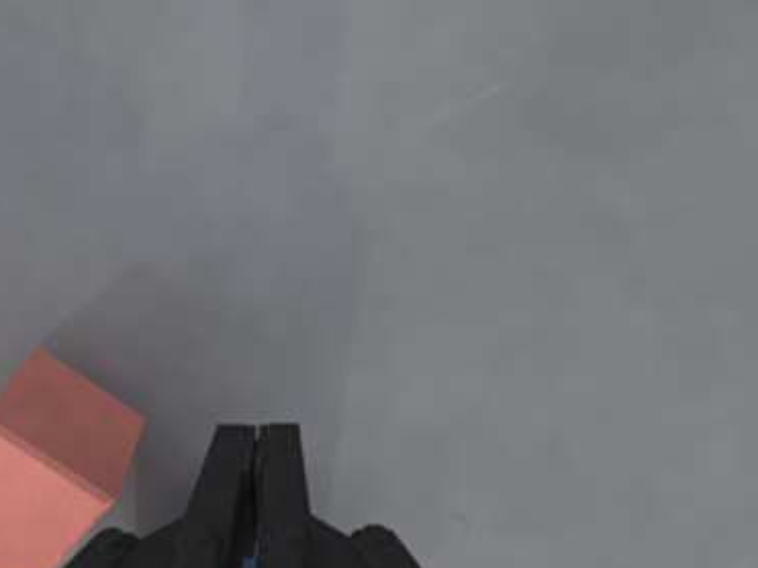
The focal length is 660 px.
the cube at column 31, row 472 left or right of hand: left
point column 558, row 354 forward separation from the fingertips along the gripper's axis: 3 centimetres
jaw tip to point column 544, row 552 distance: 10 centimetres
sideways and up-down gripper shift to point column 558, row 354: 8 centimetres right, 2 centimetres up
